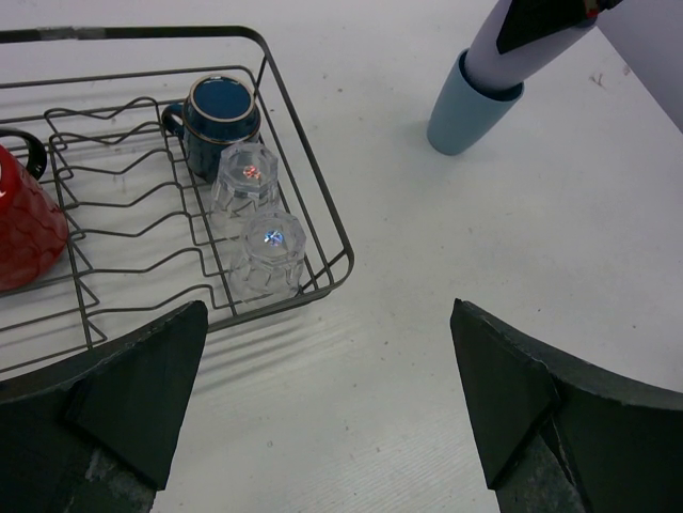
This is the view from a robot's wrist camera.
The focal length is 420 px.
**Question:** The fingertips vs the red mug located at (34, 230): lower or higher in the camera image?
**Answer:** Lower

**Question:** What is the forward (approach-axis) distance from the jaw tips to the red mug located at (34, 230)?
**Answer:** Roughly 13.1 cm

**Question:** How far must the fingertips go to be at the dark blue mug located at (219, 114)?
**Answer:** Roughly 24.3 cm

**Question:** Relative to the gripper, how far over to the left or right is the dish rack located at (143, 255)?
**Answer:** Left by 17.3 cm

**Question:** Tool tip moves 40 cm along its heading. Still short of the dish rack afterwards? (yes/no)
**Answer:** No

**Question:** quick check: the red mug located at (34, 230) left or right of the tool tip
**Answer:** Left

